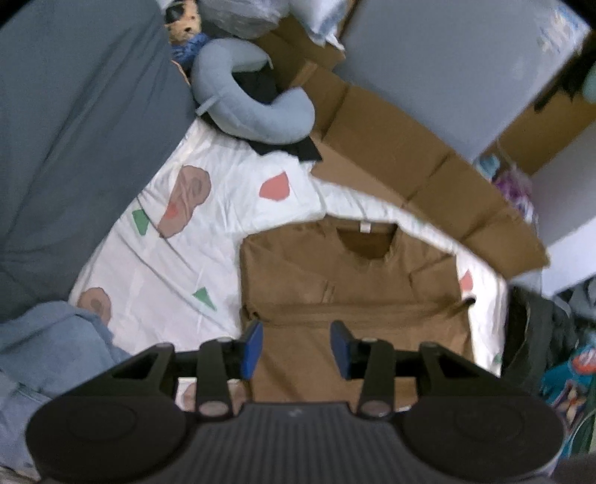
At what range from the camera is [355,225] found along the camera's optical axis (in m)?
0.585

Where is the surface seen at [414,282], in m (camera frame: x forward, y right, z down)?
(0.576, 0.268, 0.062)

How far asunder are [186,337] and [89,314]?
0.597ft

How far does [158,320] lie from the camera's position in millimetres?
414

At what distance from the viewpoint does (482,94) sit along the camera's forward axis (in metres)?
0.438

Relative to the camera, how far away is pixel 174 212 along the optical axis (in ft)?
1.577

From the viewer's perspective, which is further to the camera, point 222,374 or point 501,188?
point 501,188

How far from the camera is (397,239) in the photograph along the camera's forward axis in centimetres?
60.5

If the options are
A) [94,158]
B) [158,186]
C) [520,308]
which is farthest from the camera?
[520,308]

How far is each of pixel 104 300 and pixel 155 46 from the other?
478 millimetres

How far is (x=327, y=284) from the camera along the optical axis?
52.2cm

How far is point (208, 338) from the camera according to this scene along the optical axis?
1.400ft

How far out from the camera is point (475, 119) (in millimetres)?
501

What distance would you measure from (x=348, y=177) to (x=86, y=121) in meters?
0.614

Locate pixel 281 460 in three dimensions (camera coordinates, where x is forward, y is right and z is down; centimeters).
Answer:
(4.1, -0.3, 3.9)

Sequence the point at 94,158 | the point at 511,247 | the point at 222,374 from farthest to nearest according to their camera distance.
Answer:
the point at 511,247 > the point at 94,158 > the point at 222,374

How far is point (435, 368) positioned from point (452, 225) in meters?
0.795

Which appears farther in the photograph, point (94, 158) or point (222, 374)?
point (94, 158)

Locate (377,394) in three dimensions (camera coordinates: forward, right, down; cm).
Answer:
(6.2, 2.1, 3.7)

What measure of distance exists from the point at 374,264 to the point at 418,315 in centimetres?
15.5

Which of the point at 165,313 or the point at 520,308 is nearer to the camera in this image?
the point at 165,313

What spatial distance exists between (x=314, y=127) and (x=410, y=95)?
278mm

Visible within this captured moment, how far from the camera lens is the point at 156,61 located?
14.00 inches
